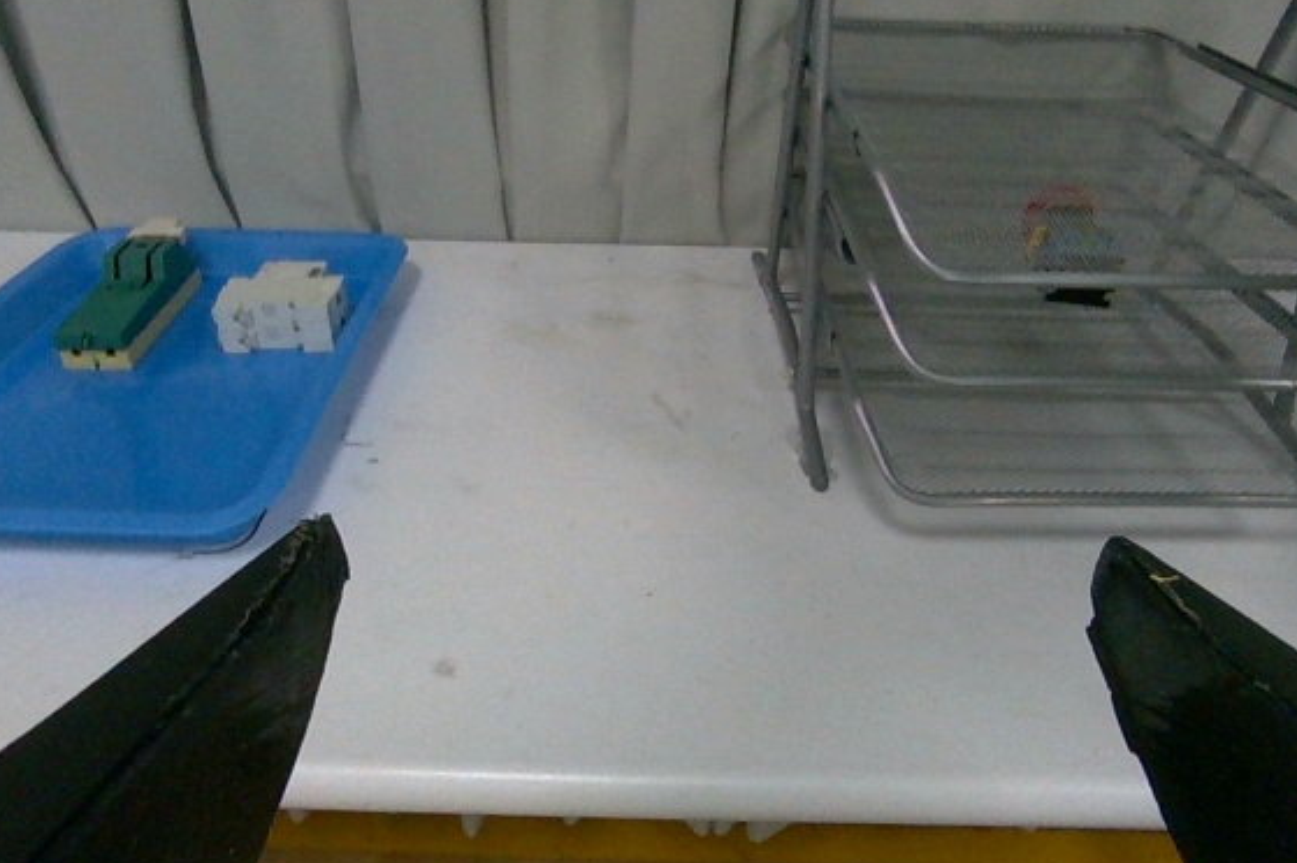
Prompt: camera to the green-and-cream rectangular component distance pls
[A] 11.8 inches
[B] 24.0 inches
Response: [B]

Prompt: How far off is the green-and-cream rectangular component @ x=128, y=300 from the flat blue plastic tray @ x=17, y=448?
[A] 5.0 inches
[B] 12.3 inches
[C] 19.4 inches
[D] 7.8 inches
Response: [A]

Prompt: How wide must the gripper open to fit around the white terminal block?
[A] 5.0 inches
[B] 3.3 inches
Response: [B]

Prompt: Please tell me the depth of the flat blue plastic tray as seen from the camera.
[A] 41.1 inches
[B] 20.4 inches
[C] 5.1 inches
[D] 10.2 inches
Response: [B]

Prompt: What depth would a depth sensor at the camera report for the white terminal block?
[A] 11.8 inches
[B] 91.8 inches
[C] 46.3 inches
[D] 23.4 inches
Response: [D]

